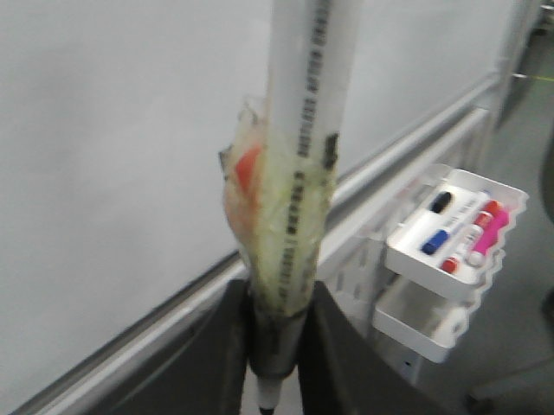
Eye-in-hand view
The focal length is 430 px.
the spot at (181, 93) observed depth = 5.8 inches
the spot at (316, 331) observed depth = 3.5 inches
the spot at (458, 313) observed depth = 18.5 inches
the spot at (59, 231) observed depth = 5.1 inches
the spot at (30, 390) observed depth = 5.5 inches
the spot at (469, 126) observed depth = 19.7 inches
